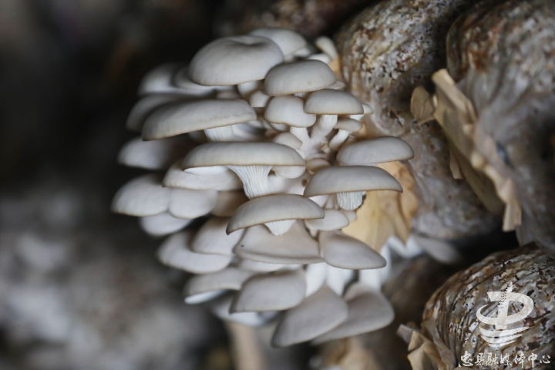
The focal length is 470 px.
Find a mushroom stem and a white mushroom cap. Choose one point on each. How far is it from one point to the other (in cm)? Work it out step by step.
Mushroom stem: pixel (253, 179), depth ≈ 27.0 cm
White mushroom cap: pixel (242, 155), depth ≈ 23.2 cm
Difference in the image plane ≈ 1.2 cm
Depth difference = 27.0 − 23.2 = 3.8 cm
Straight-line distance = √(difference in the image plane² + depth difference²) = √(1.2² + 3.8²) = 4.0 cm
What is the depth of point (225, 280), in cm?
32.5
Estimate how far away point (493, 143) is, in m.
0.228
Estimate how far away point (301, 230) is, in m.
0.298
